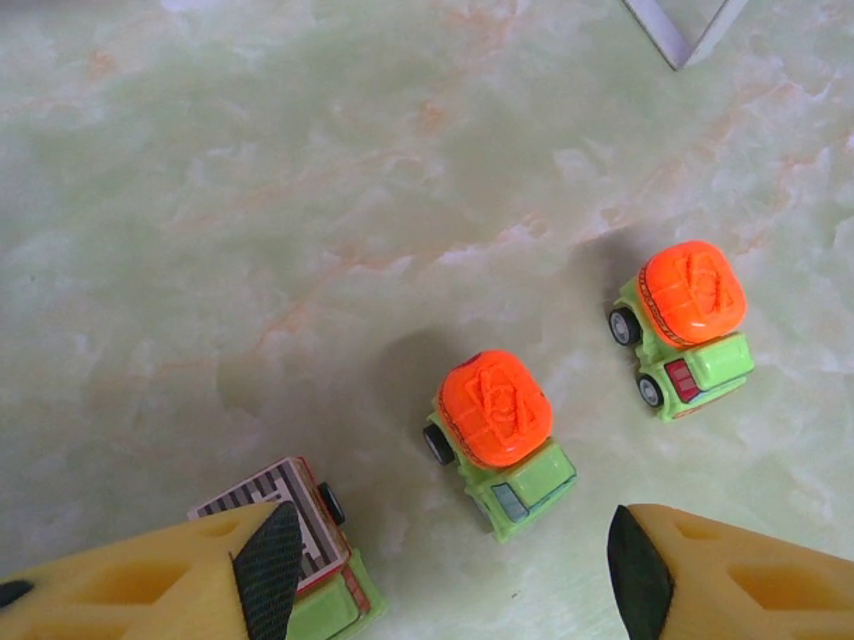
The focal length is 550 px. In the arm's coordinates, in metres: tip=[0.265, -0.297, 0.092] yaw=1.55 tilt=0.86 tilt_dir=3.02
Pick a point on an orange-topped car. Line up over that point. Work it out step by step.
Orange-topped car: pixel (493, 418)
Going straight down, the gripper lands at: (427, 505)
Gap right in the image ≈ 0.014 m
Gap up in the image ≈ 0.021 m
Image right, in the arm's axes = (cos(yaw), sin(yaw)) = (cos(1.55), sin(1.55)) = (0.021, 1.000)
Image up, in the arm's axes = (-sin(yaw), cos(yaw)) = (-1.000, 0.021)
Move = gap right × image right + gap up × image up = 0.014 × (0.021, 1.000) + 0.021 × (-1.000, 0.021) = (-0.021, 0.014) m
Goal = tip + move = (0.265, -0.297) + (-0.021, 0.014) = (0.244, -0.283) m
Distance to move = √((-0.021)² + 0.014²) = 0.025 m
Lined up to begin with (within 0.02 m)? 0.025 ≥ 0.02, so no
